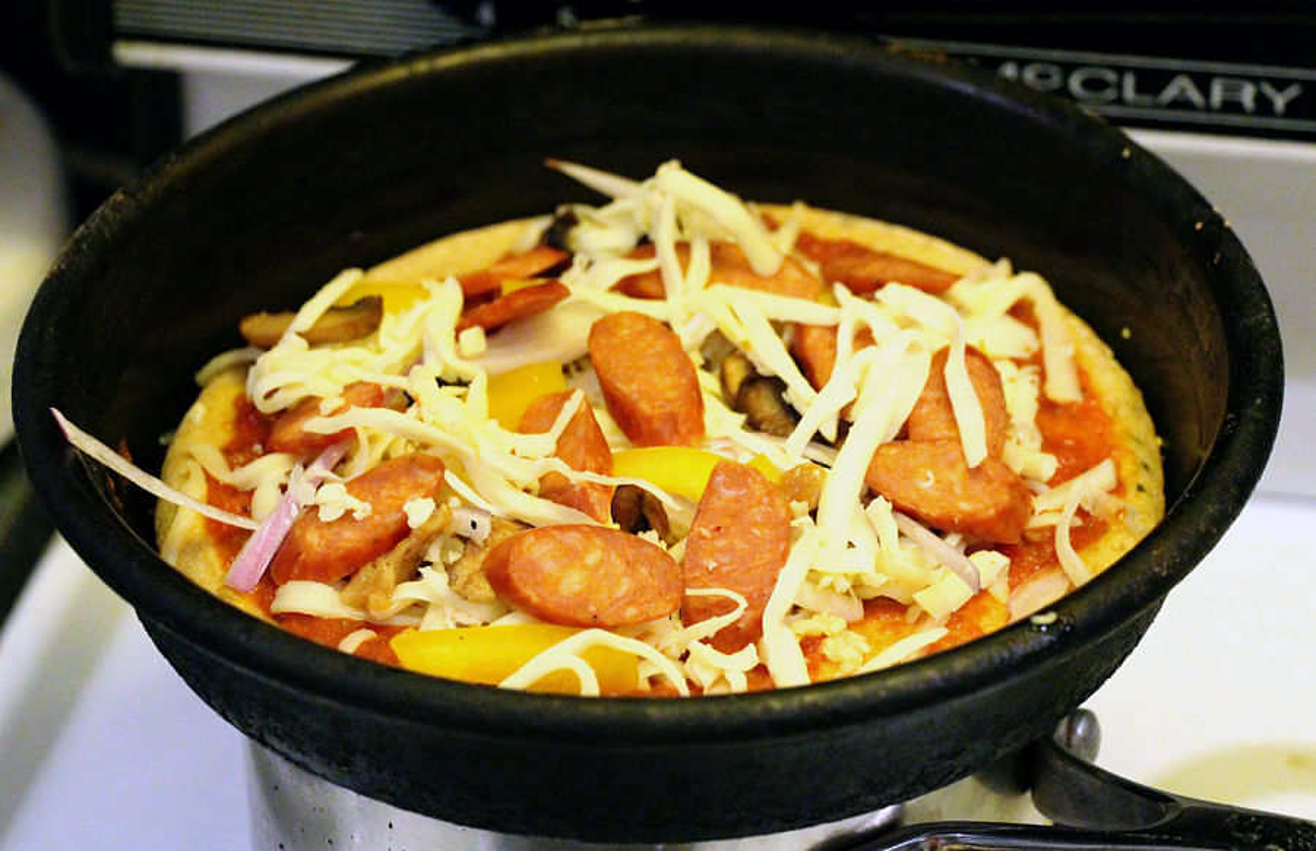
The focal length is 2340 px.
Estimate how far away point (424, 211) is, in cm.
61.0
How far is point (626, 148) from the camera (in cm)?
61.5
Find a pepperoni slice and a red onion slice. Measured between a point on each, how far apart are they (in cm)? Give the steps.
Pepperoni slice: pixel (585, 576), depth ≈ 45.7 cm
Red onion slice: pixel (280, 522), depth ≈ 49.0 cm
Offset across the image ≈ 6.6 cm
Depth offset = 49.0 − 45.7 = 3.3 cm
Total distance = √(offset across the image² + depth offset²) = √(6.6² + 3.3²) = 7.4 cm
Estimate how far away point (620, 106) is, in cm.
60.5
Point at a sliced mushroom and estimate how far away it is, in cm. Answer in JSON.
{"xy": [320, 329], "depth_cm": 54.5}
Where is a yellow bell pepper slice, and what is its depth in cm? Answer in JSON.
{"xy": [509, 655], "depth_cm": 45.0}
